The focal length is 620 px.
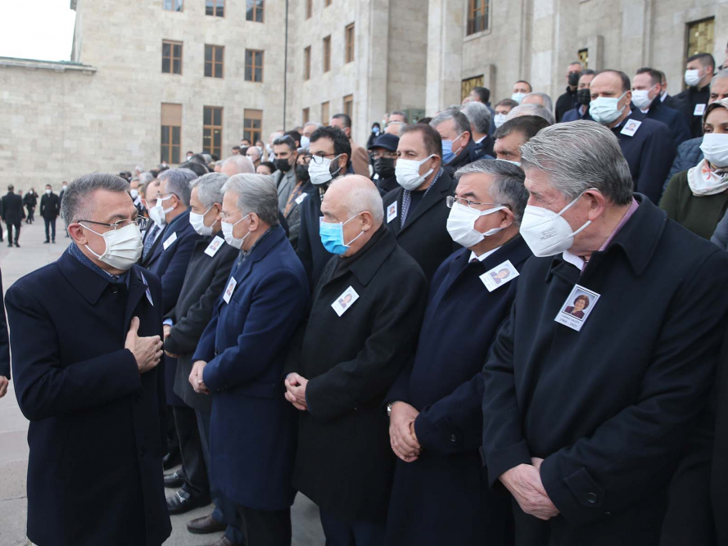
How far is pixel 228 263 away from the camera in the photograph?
4.46m

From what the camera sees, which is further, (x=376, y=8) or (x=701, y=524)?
(x=376, y=8)

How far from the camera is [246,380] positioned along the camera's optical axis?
352 centimetres

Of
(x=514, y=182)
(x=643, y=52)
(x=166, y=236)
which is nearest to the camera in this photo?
(x=514, y=182)

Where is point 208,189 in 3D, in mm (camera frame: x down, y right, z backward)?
(-648, -1207, -4848)

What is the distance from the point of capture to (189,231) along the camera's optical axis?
5.26 metres

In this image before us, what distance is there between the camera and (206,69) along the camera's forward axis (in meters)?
37.0

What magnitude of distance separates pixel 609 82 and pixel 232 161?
147 inches

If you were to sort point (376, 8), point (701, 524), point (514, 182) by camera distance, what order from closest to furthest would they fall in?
point (701, 524) < point (514, 182) < point (376, 8)

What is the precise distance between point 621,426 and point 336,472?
1637mm

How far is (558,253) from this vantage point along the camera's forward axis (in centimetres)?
239

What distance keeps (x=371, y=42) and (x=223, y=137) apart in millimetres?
14277

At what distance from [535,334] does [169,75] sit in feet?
123

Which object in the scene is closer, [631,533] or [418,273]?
[631,533]

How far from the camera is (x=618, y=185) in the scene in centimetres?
224

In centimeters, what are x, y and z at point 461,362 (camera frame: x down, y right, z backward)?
(41, 45, -287)

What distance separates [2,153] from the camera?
3450 cm

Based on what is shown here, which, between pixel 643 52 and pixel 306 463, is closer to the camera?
pixel 306 463

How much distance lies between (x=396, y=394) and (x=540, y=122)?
97.4 inches

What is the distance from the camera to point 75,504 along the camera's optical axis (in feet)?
9.44

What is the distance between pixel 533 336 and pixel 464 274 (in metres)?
0.69

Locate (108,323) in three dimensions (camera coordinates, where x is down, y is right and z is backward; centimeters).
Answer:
(25, -123, -303)

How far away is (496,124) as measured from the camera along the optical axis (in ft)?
28.5
